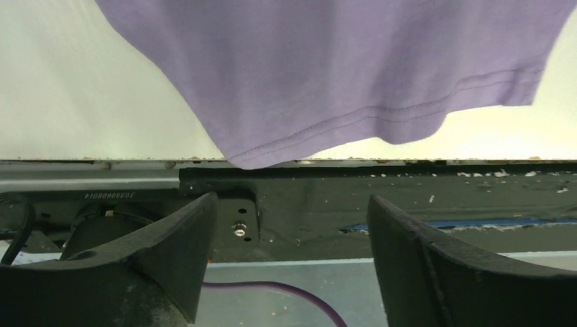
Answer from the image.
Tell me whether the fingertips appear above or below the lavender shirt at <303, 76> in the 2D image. In the 2D image, the fingertips are below the lavender shirt at <303, 76>.
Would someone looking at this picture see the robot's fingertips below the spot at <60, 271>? No.
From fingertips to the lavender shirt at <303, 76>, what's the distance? Measured from the fingertips, the lavender shirt at <303, 76> is 63 mm away.
